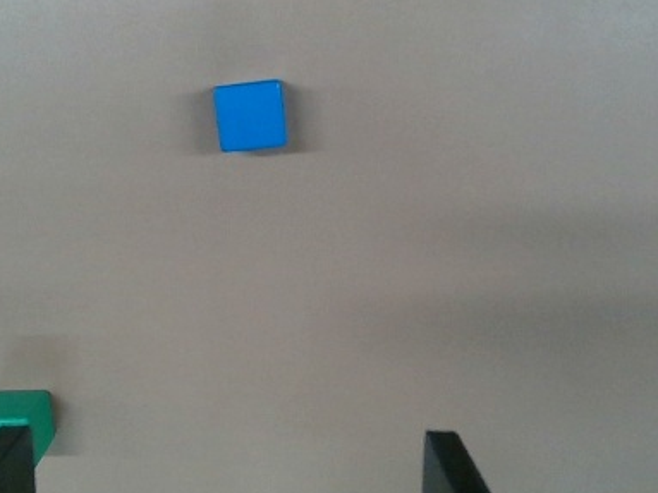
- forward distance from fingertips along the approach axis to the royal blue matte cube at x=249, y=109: 34.2 centimeters
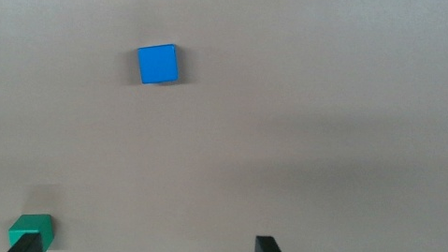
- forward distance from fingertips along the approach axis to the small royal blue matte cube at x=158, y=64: 34.2 centimeters
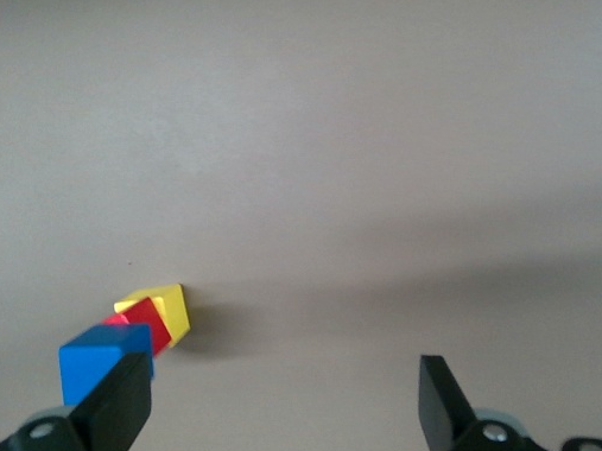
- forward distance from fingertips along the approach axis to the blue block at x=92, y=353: 16.8 centimeters
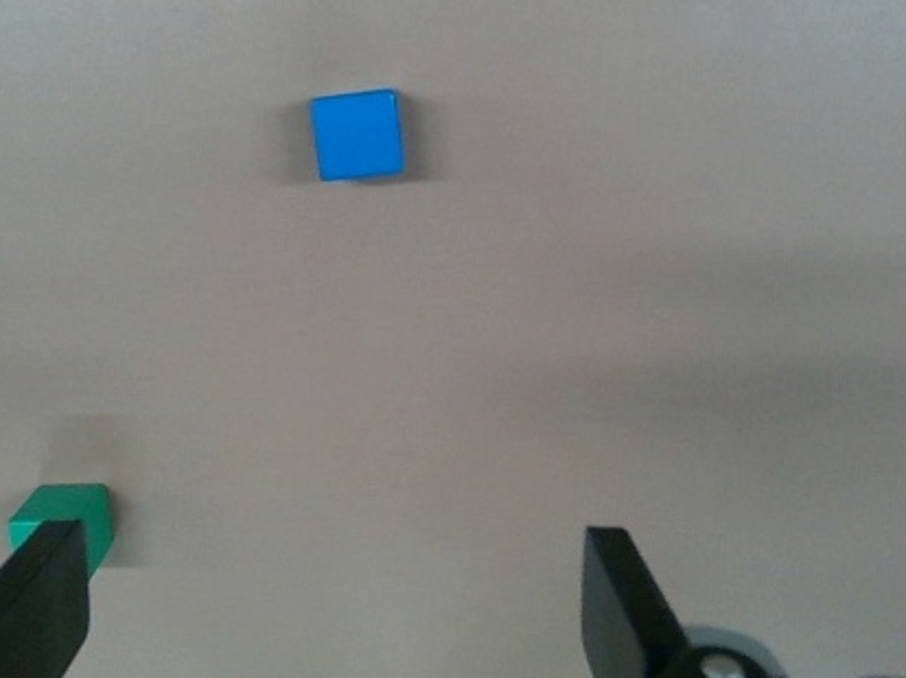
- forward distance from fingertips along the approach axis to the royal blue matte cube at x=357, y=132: 34.6 centimeters
